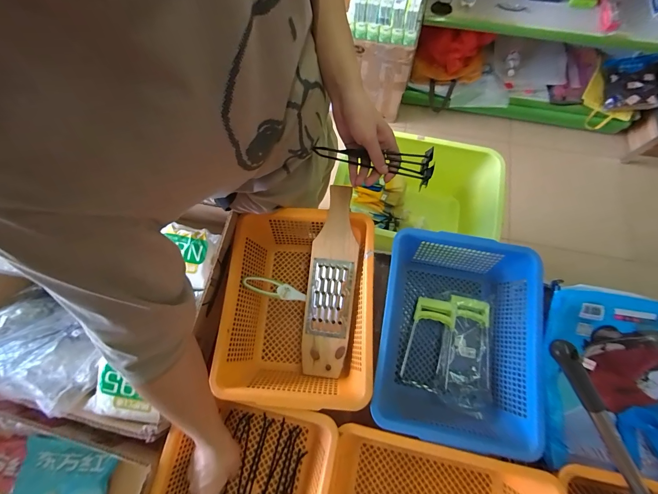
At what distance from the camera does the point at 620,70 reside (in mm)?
1617

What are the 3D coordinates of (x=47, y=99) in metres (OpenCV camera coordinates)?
(-0.154, -0.081, 0.157)

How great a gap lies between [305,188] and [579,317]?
1.995 feet

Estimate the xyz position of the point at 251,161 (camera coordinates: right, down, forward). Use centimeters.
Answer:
(-9.5, -10.5, 35.0)

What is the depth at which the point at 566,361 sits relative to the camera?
383 mm

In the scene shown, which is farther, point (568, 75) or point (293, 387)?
point (568, 75)

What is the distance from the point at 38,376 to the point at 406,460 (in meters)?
0.66

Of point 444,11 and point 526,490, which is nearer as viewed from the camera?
point 526,490

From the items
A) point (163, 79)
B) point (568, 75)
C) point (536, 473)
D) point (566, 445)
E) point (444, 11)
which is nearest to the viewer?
point (163, 79)

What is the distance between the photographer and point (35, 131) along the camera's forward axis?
15.8 cm

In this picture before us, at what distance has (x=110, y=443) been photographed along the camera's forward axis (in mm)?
490

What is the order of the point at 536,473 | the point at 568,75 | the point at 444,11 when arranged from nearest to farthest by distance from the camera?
the point at 536,473 < the point at 444,11 < the point at 568,75

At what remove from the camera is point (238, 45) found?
0.754 ft

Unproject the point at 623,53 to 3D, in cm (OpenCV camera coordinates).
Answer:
(164.4, -108.0, 159.8)

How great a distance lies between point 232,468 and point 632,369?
0.78 metres

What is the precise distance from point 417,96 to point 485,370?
1725 mm

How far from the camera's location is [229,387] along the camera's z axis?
0.51 m

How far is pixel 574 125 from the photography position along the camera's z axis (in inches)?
65.40

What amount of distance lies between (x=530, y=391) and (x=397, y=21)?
1.40m

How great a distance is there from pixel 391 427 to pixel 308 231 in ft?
1.40

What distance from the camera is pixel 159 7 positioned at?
17.7 centimetres

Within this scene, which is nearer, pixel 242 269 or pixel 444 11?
pixel 242 269

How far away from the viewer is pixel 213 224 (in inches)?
28.10
